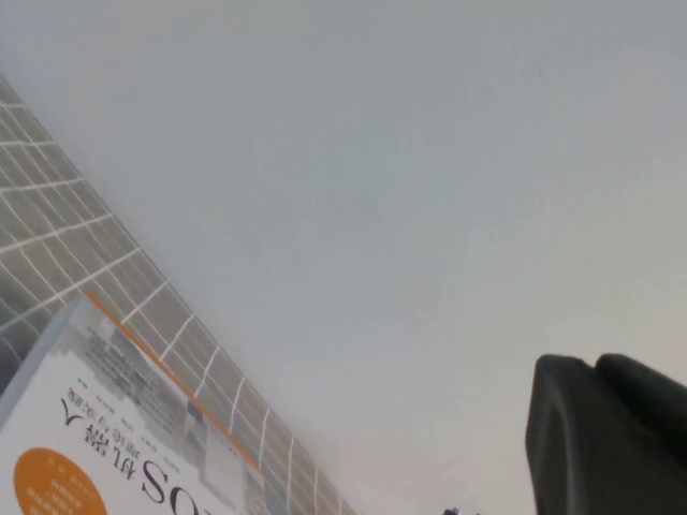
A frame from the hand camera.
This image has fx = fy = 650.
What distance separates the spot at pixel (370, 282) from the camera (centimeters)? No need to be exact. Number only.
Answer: 82
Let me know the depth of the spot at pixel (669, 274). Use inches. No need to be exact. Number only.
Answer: 31
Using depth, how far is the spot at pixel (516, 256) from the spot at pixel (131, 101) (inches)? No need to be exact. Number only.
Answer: 20
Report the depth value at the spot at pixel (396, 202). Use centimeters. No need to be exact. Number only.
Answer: 79
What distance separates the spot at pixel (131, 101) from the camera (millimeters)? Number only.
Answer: 783
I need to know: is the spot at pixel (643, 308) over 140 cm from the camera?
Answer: No.
